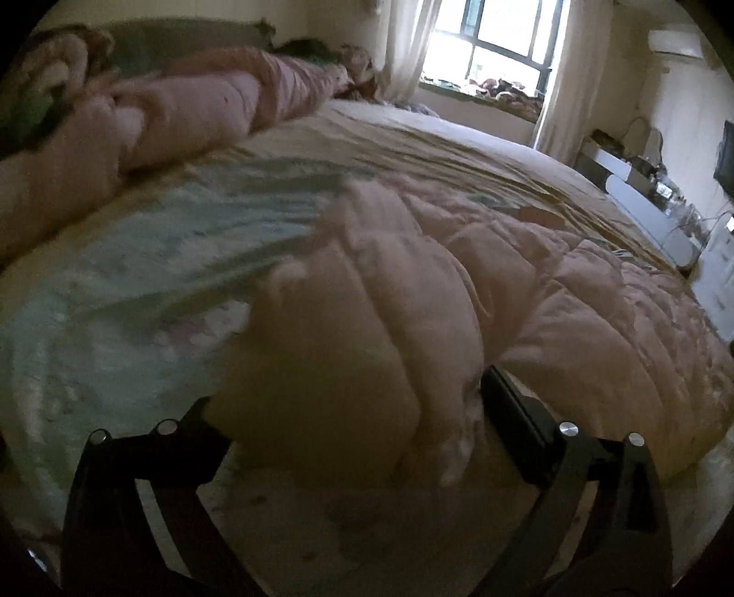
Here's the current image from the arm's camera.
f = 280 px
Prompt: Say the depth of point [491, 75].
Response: Depth: 224.1 cm.

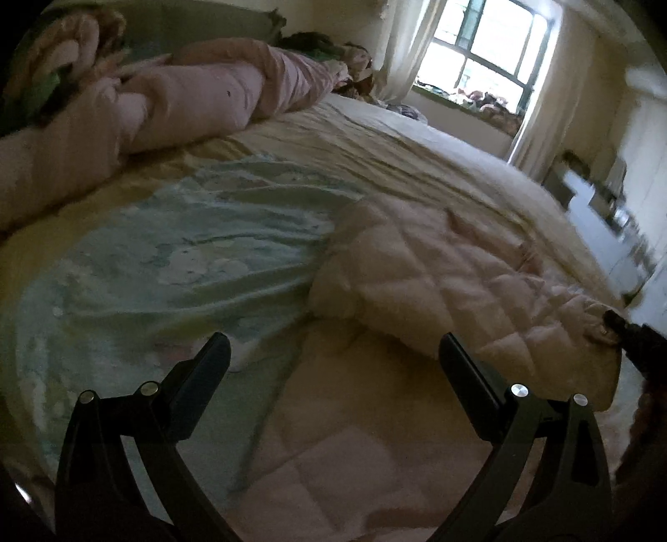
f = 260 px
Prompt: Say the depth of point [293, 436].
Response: Depth: 14.5 cm.

